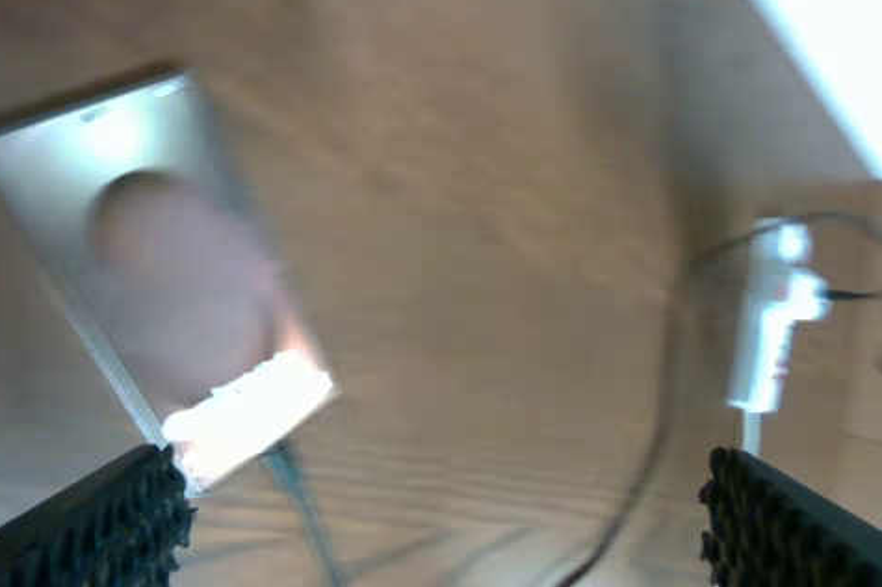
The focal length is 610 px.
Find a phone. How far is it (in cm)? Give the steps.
Pixel: (194, 331)
Opposite edges: (72, 93), (272, 444)
Span in pixels = √((272 − 72)² + (444 − 93)²) = 404 px
True span ≈ 16.6 cm
Distance from the camera = focal length × true span / span in pixels = 610 × 16.6 / 404 = 25.1 cm
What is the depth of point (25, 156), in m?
0.207
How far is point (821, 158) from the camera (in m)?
0.775
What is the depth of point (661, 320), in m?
0.524
